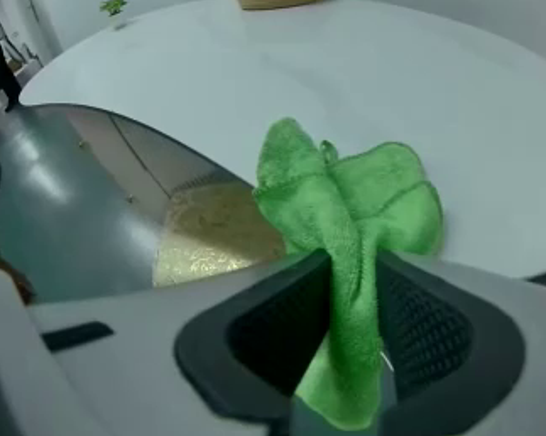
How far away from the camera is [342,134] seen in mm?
194

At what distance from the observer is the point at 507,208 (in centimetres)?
12.4

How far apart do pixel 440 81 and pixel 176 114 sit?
0.952ft

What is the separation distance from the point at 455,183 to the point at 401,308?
0.360 ft

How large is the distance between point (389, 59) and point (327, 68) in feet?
0.266

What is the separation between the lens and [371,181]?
5.52 inches

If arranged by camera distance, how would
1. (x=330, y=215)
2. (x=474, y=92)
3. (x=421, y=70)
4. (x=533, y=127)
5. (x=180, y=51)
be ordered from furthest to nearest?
(x=180, y=51) > (x=421, y=70) > (x=474, y=92) > (x=533, y=127) > (x=330, y=215)

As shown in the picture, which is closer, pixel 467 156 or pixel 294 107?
pixel 467 156

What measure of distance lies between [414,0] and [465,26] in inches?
6.47

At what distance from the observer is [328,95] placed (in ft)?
0.739

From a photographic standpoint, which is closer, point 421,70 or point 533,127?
point 533,127

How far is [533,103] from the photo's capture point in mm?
153

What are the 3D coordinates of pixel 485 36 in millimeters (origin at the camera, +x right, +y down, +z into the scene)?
(328, -269, 234)

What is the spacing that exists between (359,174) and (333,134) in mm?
67

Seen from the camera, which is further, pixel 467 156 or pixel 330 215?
pixel 467 156

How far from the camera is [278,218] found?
142 millimetres

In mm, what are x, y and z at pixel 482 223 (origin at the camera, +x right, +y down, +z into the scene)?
(125, 13, 127)

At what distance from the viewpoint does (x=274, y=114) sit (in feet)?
0.742

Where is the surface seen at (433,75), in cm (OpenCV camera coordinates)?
(17.3, -15.0, 20.9)

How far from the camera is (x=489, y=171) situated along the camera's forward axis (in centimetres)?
14.0

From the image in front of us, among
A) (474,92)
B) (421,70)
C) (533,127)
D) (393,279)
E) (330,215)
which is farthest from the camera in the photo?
(421,70)

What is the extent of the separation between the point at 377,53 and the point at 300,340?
31.8 centimetres

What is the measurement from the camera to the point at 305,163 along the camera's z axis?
0.451ft
